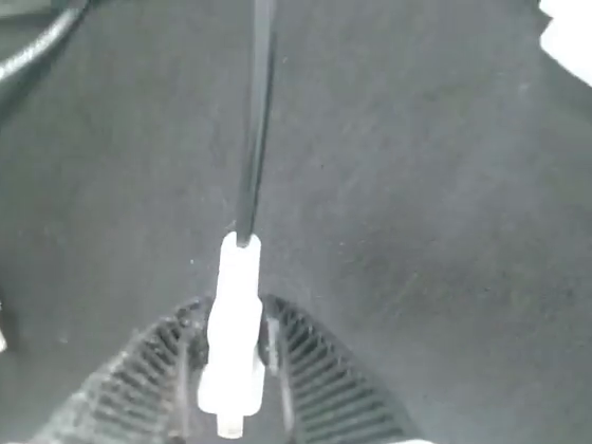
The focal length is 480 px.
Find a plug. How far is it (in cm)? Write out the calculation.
Pixel: (234, 318)
Edges: (208, 331), (258, 338)
Apparent size = √((258 - 208)² + (338 - 331)²) = 50 px
Physical size ≈ 1.3 cm
Distance = focal length · physical size / apparent size = 480 · 1.3 / 50 = 12.5 cm
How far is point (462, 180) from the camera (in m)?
0.174
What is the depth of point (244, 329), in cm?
11.9
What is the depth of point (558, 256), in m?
0.182
